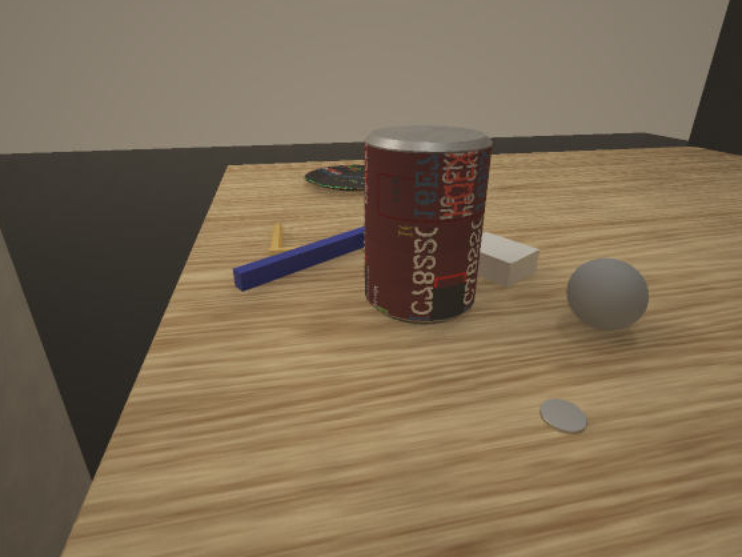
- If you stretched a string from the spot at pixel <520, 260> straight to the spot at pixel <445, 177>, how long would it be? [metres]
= 0.117
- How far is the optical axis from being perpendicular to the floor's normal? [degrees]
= 27
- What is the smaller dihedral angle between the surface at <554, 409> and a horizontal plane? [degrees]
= 0
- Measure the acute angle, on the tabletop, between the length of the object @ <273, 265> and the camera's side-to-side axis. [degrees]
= 43
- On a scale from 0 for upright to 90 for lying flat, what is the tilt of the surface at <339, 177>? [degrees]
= 88
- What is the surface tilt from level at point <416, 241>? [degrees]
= 90
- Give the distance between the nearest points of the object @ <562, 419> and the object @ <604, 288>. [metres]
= 0.063
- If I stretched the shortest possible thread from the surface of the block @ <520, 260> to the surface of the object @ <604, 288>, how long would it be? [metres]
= 0.042
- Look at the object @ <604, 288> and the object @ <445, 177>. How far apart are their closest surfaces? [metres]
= 0.054
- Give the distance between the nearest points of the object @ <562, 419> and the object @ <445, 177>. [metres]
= 0.074
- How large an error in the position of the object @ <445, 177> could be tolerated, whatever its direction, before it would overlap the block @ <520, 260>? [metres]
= 0.022
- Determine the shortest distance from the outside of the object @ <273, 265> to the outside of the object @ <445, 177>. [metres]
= 0.052
